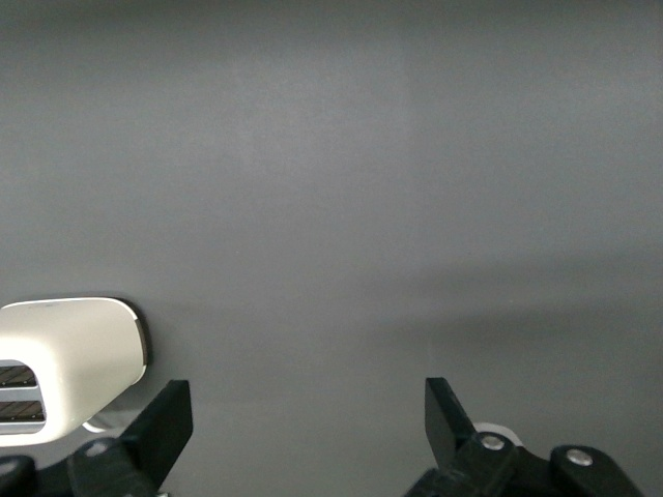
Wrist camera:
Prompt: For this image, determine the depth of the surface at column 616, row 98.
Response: About 18.6 in

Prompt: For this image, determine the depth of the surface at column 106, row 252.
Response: About 22.5 in

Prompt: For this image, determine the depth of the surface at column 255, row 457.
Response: About 23.7 in

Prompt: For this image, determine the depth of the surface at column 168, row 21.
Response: About 20.1 in

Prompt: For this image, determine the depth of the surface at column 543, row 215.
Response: About 19.8 in

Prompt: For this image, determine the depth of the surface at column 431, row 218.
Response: About 20.4 in

